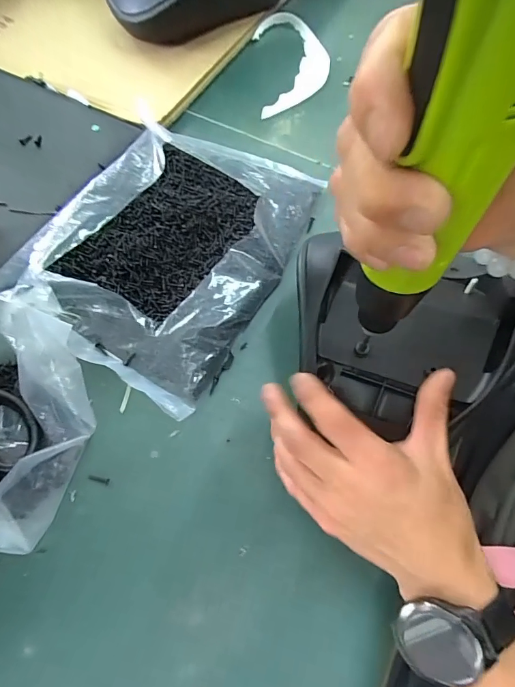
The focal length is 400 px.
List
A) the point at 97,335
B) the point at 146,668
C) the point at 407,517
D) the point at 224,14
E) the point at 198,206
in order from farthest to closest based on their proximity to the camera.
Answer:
the point at 224,14 → the point at 198,206 → the point at 97,335 → the point at 146,668 → the point at 407,517

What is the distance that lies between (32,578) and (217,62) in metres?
0.593

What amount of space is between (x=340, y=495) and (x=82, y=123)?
47.6 cm

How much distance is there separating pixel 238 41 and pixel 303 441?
1.881 ft

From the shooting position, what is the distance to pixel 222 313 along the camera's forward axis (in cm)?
36.2

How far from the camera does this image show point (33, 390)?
0.310 metres

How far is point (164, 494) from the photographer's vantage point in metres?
0.319

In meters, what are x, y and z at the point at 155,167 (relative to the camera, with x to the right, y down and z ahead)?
(-0.105, -0.179, 0.427)

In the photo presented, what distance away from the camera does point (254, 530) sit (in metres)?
0.315

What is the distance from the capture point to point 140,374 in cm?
34.4

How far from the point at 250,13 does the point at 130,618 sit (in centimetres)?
71.9

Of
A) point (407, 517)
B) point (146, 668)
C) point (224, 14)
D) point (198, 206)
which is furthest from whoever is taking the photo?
point (224, 14)

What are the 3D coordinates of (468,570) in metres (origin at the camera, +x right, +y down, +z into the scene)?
(0.123, 0.133, 0.231)

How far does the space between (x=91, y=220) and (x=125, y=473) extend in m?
0.237

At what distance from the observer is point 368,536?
250 millimetres

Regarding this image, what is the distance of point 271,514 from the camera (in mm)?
319

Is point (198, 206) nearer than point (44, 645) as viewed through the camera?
No

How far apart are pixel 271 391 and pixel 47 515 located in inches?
7.72

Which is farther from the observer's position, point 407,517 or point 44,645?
point 44,645

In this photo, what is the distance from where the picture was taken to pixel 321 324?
305mm

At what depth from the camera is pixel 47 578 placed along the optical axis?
0.283m

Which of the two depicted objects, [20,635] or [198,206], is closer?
[20,635]

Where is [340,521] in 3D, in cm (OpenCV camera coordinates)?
(5.3, 11.5, 25.3)
